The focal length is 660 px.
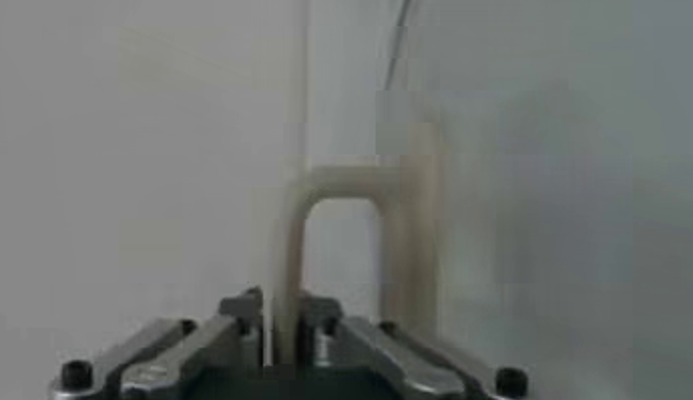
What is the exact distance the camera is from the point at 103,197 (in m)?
0.541

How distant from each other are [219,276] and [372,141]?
0.228m

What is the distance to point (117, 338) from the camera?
557 millimetres

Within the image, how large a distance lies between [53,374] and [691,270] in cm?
51.4

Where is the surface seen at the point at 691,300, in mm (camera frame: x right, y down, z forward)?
(87, 25, 185)

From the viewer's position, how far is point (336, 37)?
478mm

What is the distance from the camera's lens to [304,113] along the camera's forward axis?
565 millimetres

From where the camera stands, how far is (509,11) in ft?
0.846

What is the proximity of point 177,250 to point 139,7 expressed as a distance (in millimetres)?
210

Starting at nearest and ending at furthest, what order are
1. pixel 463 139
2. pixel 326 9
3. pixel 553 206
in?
pixel 553 206
pixel 463 139
pixel 326 9

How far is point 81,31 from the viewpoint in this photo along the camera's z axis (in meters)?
0.522

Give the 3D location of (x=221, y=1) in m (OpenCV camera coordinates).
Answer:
(-0.106, -0.169, 0.543)

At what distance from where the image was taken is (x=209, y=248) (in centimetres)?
56.5

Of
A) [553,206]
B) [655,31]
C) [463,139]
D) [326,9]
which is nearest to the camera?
[655,31]

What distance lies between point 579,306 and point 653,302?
33 millimetres

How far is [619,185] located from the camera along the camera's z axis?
207 millimetres

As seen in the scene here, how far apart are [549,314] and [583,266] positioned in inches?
1.05

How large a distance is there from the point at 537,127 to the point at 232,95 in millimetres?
356

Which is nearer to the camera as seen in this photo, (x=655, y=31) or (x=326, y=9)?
(x=655, y=31)

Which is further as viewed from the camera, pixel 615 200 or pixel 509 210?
pixel 509 210

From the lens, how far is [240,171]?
563 mm

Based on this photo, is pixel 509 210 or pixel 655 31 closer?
pixel 655 31

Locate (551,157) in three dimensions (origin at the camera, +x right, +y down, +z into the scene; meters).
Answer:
(0.069, -0.015, 0.238)
